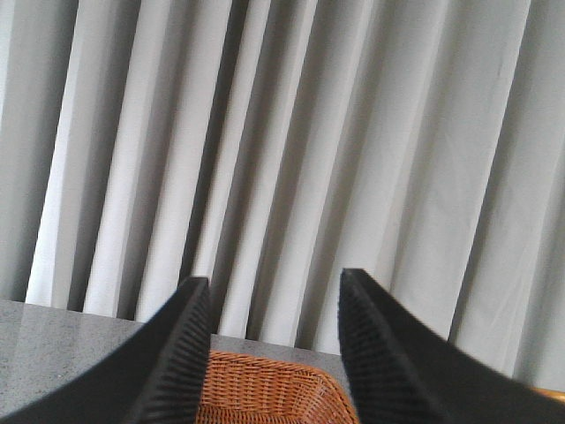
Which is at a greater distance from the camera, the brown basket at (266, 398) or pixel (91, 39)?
pixel (91, 39)
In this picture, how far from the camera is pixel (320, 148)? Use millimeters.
approx. 762 millimeters
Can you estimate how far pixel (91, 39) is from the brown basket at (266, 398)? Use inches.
approx. 23.3 inches
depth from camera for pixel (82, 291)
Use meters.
approx. 0.769 meters
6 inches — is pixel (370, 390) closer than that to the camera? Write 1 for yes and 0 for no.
1
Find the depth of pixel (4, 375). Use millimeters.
approx. 523 millimeters
